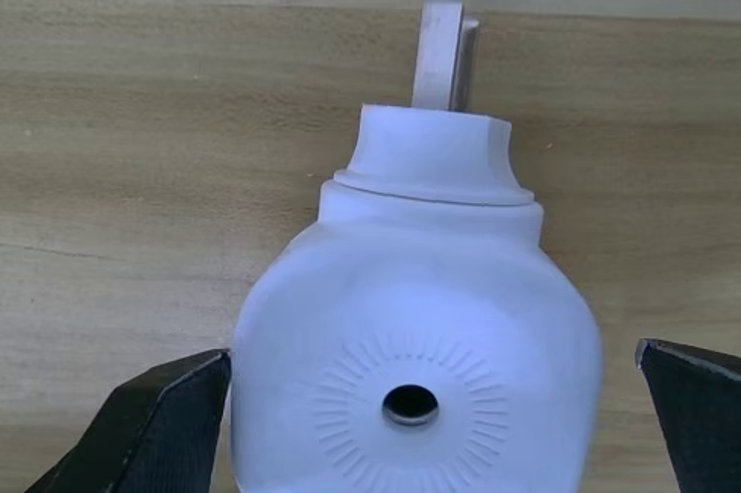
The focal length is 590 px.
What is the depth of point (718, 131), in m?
0.11
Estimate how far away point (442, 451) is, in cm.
8.9
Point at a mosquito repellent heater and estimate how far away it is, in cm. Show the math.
Position in the image: (419, 433)
Endpoints: (271, 267), (587, 305)
Span in pixels = √((587 − 271)² + (305 − 267)²) = 318 px
True span ≈ 4.8 cm
Depth = focal length × true span ÷ span in pixels = 590 × 4.8 ÷ 318 = 8.9 cm
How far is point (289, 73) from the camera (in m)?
0.11
